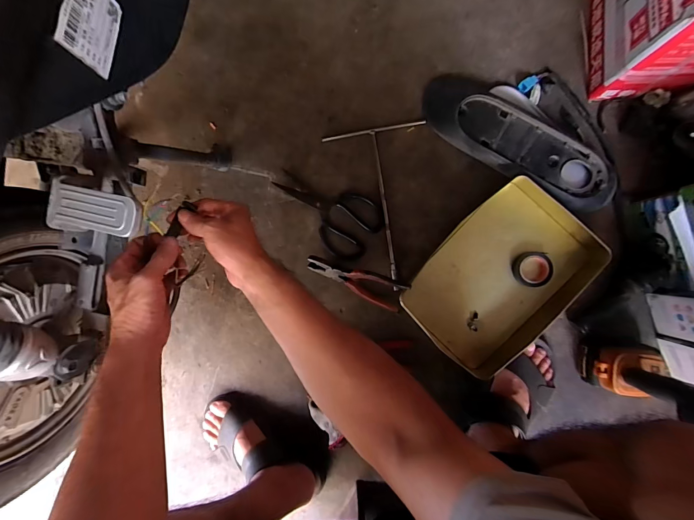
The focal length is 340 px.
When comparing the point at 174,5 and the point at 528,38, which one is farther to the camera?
the point at 528,38

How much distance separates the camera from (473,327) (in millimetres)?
630

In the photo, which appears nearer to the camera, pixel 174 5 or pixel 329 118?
pixel 174 5

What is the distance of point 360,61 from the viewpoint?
64.6 centimetres

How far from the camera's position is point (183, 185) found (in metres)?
0.678

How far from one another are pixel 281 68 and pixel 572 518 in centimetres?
74.2

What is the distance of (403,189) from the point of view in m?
0.641

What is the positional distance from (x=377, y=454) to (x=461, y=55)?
67.2cm

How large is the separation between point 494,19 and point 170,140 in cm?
66.9

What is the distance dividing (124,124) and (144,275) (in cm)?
50.2

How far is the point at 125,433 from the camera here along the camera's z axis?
295 mm

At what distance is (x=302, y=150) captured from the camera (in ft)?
2.149

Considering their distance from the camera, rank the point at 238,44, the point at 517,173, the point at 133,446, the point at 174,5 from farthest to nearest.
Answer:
1. the point at 238,44
2. the point at 517,173
3. the point at 174,5
4. the point at 133,446

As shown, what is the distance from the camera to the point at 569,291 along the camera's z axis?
1.945ft

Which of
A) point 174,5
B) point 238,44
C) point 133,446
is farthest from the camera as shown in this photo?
point 238,44

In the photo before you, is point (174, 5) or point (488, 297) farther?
point (488, 297)

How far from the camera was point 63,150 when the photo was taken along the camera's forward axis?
0.421m

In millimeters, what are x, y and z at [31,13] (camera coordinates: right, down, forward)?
(-252, -197, 270)

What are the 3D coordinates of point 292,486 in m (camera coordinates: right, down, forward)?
(-0.092, 0.383, 0.572)

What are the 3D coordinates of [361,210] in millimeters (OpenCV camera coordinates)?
(28, -93, 640)

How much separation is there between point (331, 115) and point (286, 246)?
0.265 meters

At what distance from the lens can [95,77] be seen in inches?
13.68

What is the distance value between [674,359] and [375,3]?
846 mm
